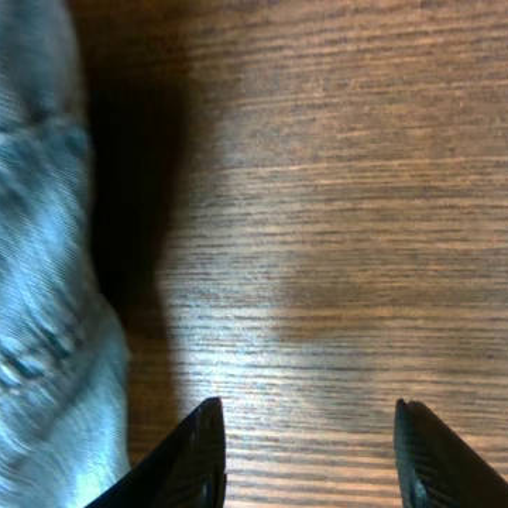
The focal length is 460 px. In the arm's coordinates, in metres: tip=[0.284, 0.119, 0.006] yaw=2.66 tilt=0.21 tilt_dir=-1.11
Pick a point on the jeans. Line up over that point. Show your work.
Jeans: pixel (0, 350)
Where the gripper would land: (332, 372)
Error right in the image ≈ -0.064 m
Error up in the image ≈ 0.015 m
Image right, in the arm's axes = (cos(yaw), sin(yaw)) = (cos(2.66), sin(2.66)) = (-0.886, 0.463)
Image up, in the arm's axes = (-sin(yaw), cos(yaw)) = (-0.463, -0.886)
Move = error right × image right + error up × image up = -0.064 × (-0.886, 0.463) + 0.015 × (-0.463, -0.886) = (0.050, -0.043) m
Target = tip + move = (0.284, 0.119) + (0.050, -0.043) = (0.334, 0.076) m
Length of the move = √(0.050² + (-0.043)²) = 0.066 m
Lined up before moving (within 0.02 m)? 0.066 ≥ 0.02, so no
